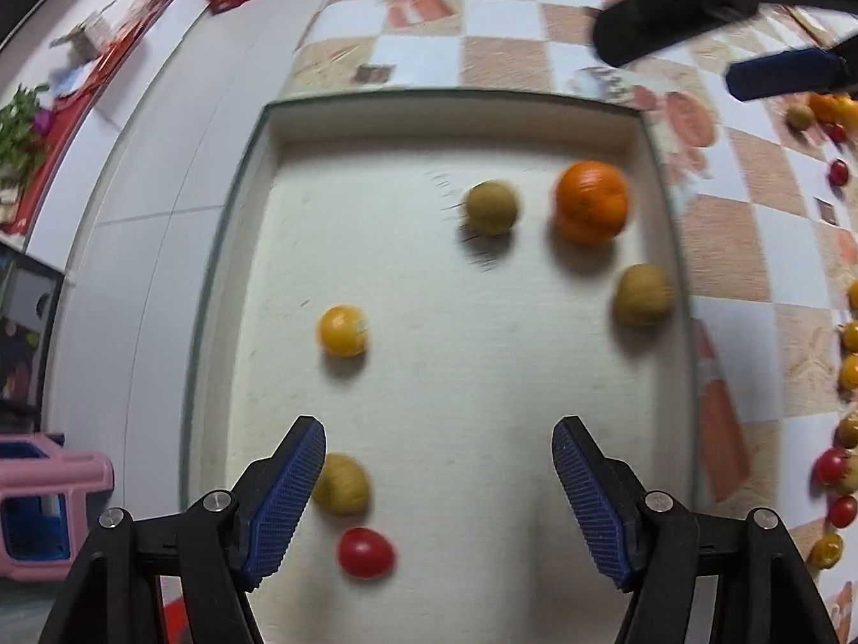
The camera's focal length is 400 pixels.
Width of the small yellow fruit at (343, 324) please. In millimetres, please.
21 millimetres
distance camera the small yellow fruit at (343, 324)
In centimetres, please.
15.9 centimetres
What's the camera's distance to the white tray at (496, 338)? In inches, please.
6.8 inches
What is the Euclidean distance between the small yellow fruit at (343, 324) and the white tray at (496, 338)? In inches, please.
2.6 inches
